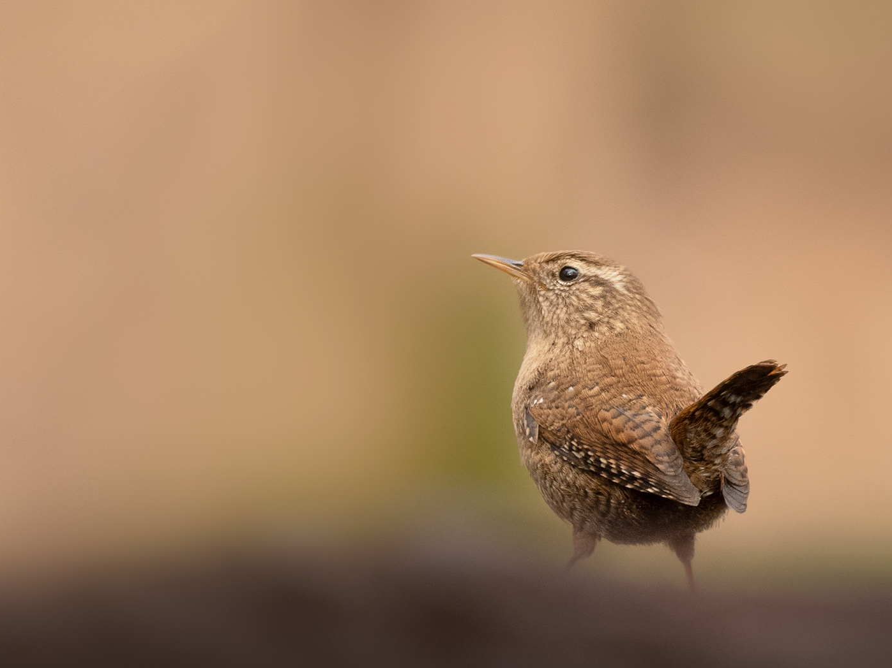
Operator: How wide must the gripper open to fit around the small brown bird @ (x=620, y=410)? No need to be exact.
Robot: 5 cm
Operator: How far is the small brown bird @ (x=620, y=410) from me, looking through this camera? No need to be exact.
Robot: 19 cm
